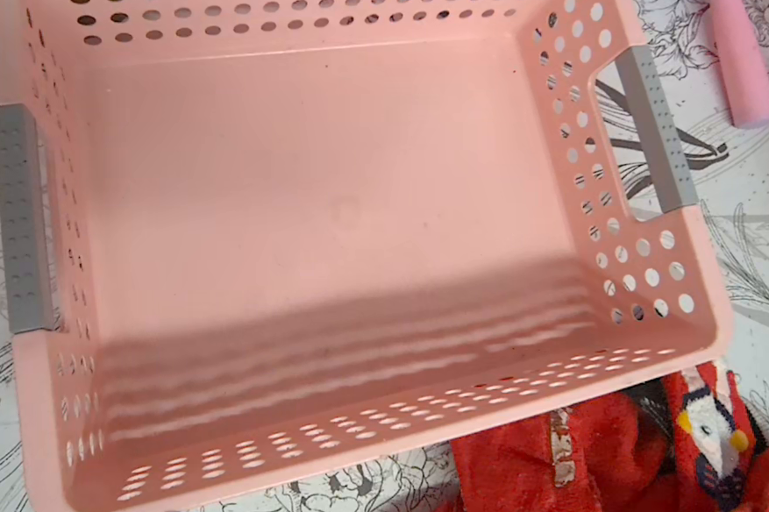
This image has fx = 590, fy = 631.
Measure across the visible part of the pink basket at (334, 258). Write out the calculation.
Real size ~ 29.4 cm
Edges: (4, 252), (659, 84)
Size in the image = sqrt((659 - 4)**2 + (252 - 84)**2) = 676 px
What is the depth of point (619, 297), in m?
0.319
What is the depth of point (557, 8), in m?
0.337
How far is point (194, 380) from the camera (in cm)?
28.5
